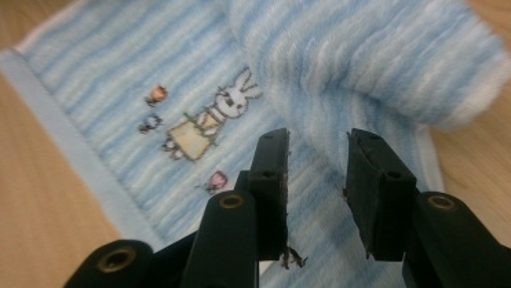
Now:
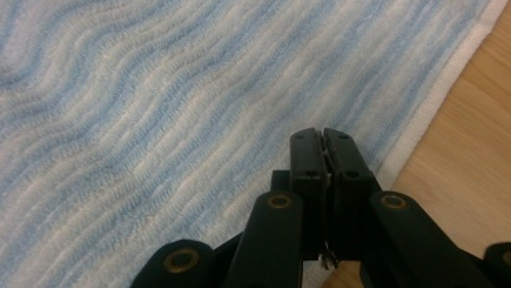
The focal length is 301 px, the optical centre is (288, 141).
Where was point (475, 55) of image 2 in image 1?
out of view
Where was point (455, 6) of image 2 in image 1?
out of view
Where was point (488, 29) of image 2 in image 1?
out of view
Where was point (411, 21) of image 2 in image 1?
out of view
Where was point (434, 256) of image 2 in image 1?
on the gripper
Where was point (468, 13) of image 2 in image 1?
out of view
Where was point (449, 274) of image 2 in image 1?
on the gripper
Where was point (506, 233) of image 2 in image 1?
out of view
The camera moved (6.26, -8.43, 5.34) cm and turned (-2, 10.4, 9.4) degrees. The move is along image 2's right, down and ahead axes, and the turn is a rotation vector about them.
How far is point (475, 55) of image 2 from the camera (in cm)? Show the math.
Same point in image 1: out of view, so can't triangulate
Depth by eye ≈ 13.0 cm
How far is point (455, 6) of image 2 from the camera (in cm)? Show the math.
Same point in image 1: out of view, so can't triangulate
Depth by eye ≈ 13.7 cm
